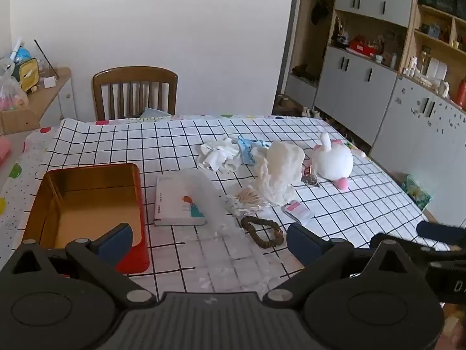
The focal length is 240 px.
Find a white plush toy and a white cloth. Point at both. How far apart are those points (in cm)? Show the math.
White plush toy: pixel (332, 158), depth ~ 48.8 cm
White cloth: pixel (222, 155), depth ~ 53.6 cm
Difference across the image ~ 24.7 cm
Depth difference = 53.6 - 48.8 = 4.8 cm
Total distance = sqrt(difference across the image**2 + depth difference**2) = sqrt(24.7**2 + 4.8**2) = 25.2 cm
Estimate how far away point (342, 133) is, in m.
2.399
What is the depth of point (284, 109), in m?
2.832
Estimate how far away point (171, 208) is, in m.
0.385
